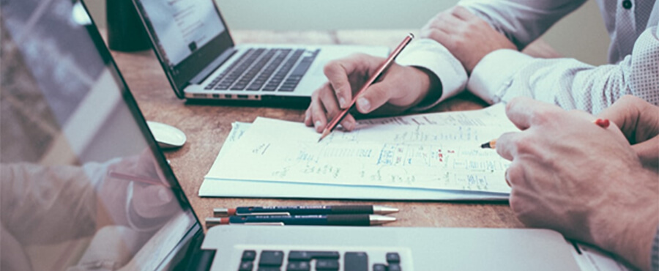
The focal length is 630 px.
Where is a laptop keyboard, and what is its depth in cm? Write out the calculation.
Position in the image: (264, 70)
Opposite edges: (204, 88), (317, 54)
Size in the image = sqrt((317 - 204)**2 + (88 - 54)**2) = 118 px
Actual size ~ 13.3 cm
Distance = focal length * actual size / size in the image = 630 * 13.3 / 118 = 71.0 cm
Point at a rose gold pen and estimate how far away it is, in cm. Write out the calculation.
Position in the image: (367, 85)
Opposite edges: (318, 140), (412, 34)
Size in the image = sqrt((412 - 318)**2 + (140 - 34)**2) = 142 px
Actual size ~ 13.1 cm
Distance = focal length * actual size / size in the image = 630 * 13.1 / 142 = 58.1 cm
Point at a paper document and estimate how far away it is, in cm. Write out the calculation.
Position in the image: (375, 153)
Opposite edges: (217, 157), (516, 129)
Size in the image = sqrt((516 - 217)**2 + (157 - 129)**2) = 300 px
Actual size ~ 24.7 cm
Distance = focal length * actual size / size in the image = 630 * 24.7 / 300 = 51.9 cm
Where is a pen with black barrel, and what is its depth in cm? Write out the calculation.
Position in the image: (304, 220)
Opposite edges: (206, 220), (395, 219)
Size in the image = sqrt((395 - 206)**2 + (220 - 219)**2) = 189 px
Actual size ~ 12.9 cm
Distance = focal length * actual size / size in the image = 630 * 12.9 / 189 = 43.0 cm
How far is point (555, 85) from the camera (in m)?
0.595
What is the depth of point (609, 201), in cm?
40.6
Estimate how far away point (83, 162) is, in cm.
35.0
